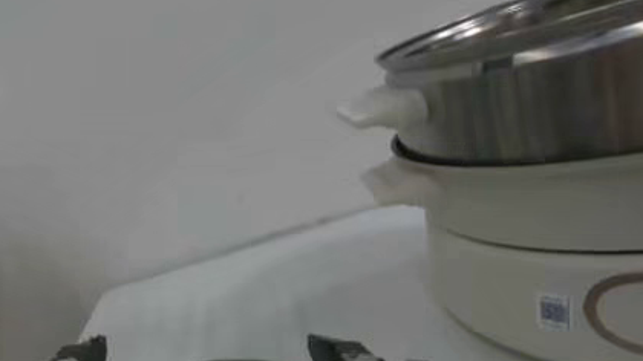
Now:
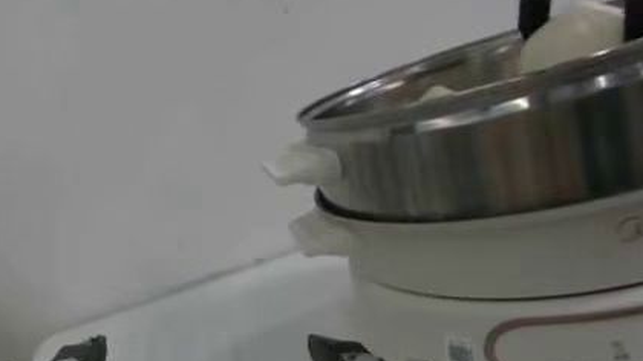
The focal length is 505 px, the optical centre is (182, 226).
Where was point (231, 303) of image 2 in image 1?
[293, 261]
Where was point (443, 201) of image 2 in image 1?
[544, 141]
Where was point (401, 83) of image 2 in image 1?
[496, 24]
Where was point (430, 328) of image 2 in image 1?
[518, 283]
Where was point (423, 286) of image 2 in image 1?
[512, 238]
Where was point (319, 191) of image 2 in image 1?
[396, 139]
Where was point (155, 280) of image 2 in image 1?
[215, 237]
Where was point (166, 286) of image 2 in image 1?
[225, 244]
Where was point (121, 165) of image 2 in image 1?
[184, 120]
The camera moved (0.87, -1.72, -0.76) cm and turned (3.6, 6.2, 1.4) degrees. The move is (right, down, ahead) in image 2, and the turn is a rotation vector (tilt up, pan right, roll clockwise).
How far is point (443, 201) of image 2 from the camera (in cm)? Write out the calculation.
Same point in image 1: (544, 141)
Lens distortion: small
Without the rotation = (544, 141) rotated by (-3.6, -6.2, -1.4) degrees = (463, 170)
Parallax in y = 170 - 201 = -31 px
Pixels from centre = 170 - 226 = -56 px
Depth = (focal length · move down - pixels from centre · move ahead) / parallax = (505 · (-1.72) - (-56) · (-0.76)) / (-31) = (-868.6 - 42.56) / (-31) = -911.16 / (-31) = 29.4 cm
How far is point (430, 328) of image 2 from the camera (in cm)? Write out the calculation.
Same point in image 1: (518, 283)
Lens distortion: small
Without the rotation = (518, 283) rotated by (-3.6, -6.2, -1.4) degrees = (448, 304)
Parallax in y = 304 - 328 = -24 px
Pixels from centre = 304 - 226 = 78 px
Depth = (focal length · move down - pixels from centre · move ahead) / parallax = (505 · (-1.72) - 78 · (-0.76)) / (-24) = (-868.6 - (-59.28)) / (-24) = -809.32 / (-24) = 33.7 cm
